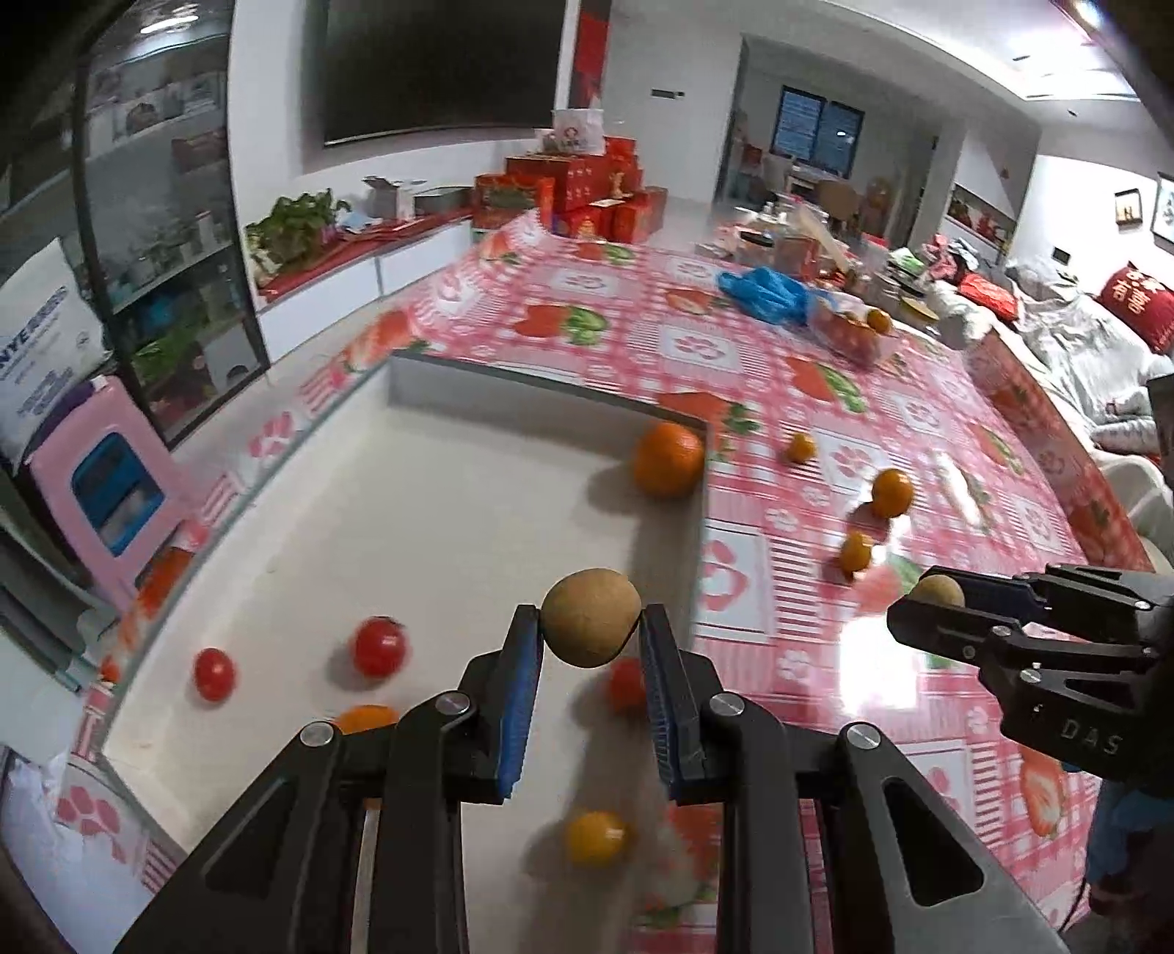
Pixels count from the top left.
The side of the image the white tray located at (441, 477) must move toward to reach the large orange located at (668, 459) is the right.
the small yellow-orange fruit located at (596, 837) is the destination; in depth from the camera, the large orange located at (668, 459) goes closer
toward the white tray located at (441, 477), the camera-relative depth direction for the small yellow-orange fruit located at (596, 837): farther
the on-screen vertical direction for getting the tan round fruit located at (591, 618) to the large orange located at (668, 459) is up
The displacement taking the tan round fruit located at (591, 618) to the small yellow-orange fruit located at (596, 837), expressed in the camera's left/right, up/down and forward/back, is 2 millimeters to the right, 79 millimeters down and 9 millimeters forward.
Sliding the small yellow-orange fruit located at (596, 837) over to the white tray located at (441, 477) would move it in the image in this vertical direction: up.
